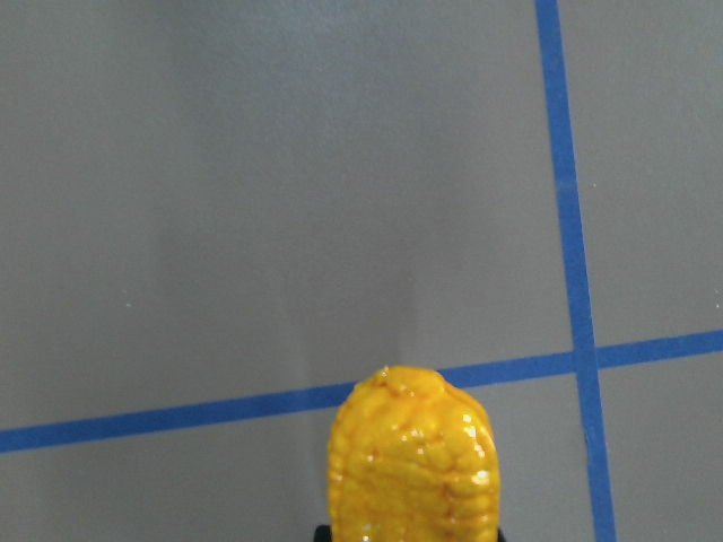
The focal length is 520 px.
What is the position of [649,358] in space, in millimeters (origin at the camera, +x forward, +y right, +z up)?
(246, 136, -42)

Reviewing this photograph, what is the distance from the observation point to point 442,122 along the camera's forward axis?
24.1cm

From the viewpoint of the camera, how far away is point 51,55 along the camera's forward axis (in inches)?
9.26

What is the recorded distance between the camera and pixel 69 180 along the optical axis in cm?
23.7

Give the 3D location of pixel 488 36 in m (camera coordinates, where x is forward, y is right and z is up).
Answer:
(0.240, 0.058, 0.107)

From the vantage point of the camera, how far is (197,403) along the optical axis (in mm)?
242

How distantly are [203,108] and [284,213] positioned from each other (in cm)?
6.0

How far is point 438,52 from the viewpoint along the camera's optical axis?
0.240m

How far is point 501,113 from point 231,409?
7.31 inches

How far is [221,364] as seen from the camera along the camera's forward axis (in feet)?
0.792

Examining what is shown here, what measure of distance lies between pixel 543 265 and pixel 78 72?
0.231 metres

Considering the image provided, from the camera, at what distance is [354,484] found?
15.7 centimetres

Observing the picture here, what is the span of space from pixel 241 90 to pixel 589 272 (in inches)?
7.16

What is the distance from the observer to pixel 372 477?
0.155 metres

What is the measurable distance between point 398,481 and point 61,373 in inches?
6.76

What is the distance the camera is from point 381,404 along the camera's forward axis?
162 mm

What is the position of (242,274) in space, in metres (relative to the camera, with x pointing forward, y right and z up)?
(0.241, -0.055, -0.003)

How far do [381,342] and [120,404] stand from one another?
0.406ft
